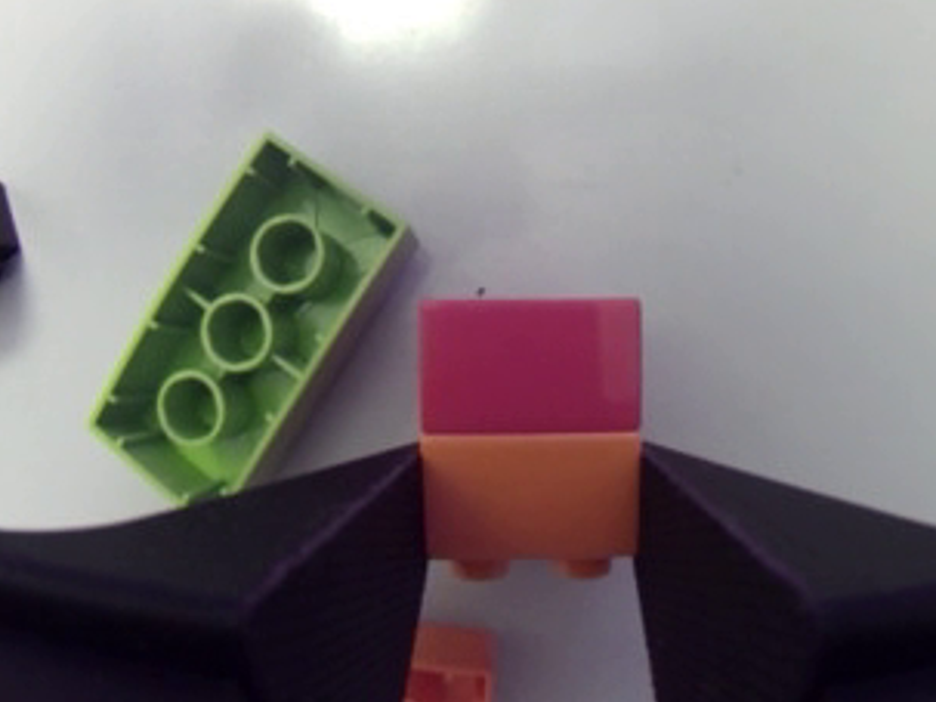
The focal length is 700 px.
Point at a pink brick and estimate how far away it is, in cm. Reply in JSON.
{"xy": [529, 360], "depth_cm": 10.8}
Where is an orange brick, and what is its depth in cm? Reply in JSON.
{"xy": [529, 493], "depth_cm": 10.2}
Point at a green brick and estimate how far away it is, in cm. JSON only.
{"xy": [282, 279], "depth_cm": 11.8}
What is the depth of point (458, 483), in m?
0.102
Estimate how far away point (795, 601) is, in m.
0.042
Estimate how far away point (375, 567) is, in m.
0.073
